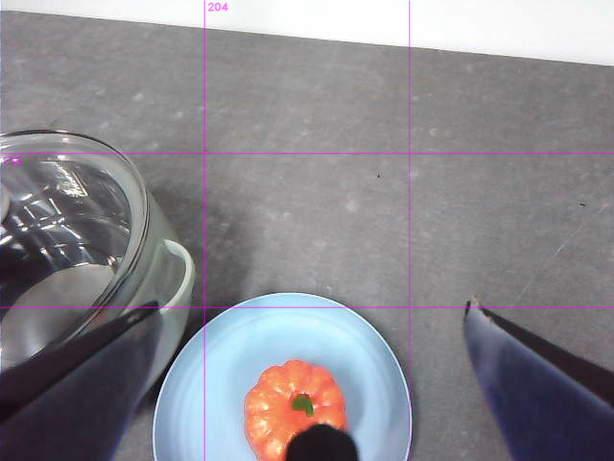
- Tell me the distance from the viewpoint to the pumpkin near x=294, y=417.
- About 29.9 centimeters.
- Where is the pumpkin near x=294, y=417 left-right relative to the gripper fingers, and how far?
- Left 1.4 centimeters.
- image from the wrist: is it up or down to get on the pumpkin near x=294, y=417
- Down.
